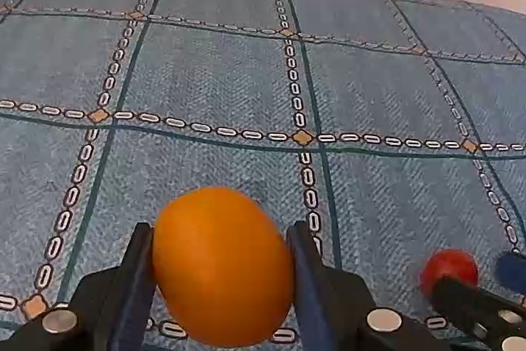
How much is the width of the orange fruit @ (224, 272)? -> 3 centimetres
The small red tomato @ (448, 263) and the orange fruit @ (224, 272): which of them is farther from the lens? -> The small red tomato
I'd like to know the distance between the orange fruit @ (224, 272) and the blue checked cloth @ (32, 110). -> 21 centimetres
